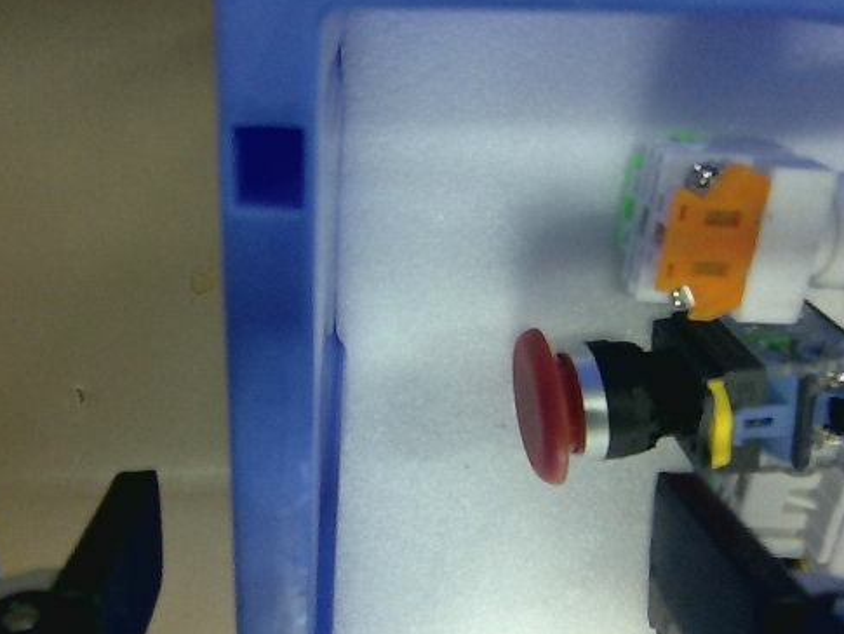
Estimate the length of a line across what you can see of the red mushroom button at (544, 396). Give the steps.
Actual size ~ 3.6 cm
Endpoints: (528, 329), (565, 478)
Apparent size = sqrt((565 - 528)**2 + (478 - 329)**2) = 154 px
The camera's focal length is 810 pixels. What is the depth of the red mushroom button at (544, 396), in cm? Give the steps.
Distance from the camera = focal length * actual size / apparent size = 810 * 3.6 / 154 = 18.9 cm
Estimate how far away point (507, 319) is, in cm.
22.0
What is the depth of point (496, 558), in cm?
24.7
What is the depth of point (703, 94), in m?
0.200
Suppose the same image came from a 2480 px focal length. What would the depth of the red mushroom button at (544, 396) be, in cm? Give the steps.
Distance from the camera = focal length * actual size / apparent size = 2480 * 3.6 / 154 = 58.0 cm
